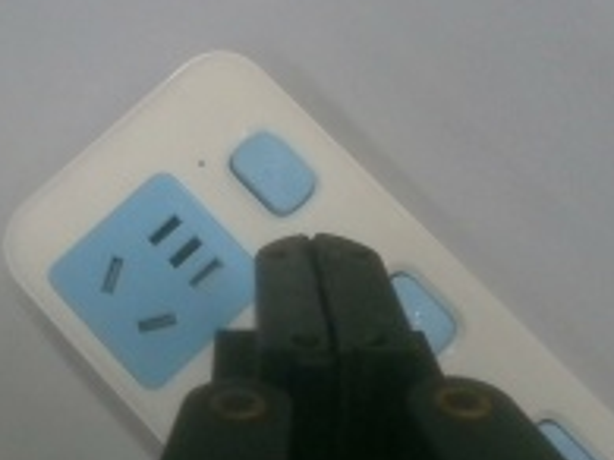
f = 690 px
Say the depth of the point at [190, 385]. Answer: Its depth is about 13.8 cm.
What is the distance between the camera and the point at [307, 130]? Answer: Roughly 15.4 cm.
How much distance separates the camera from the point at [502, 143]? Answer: The depth is 18.9 cm.
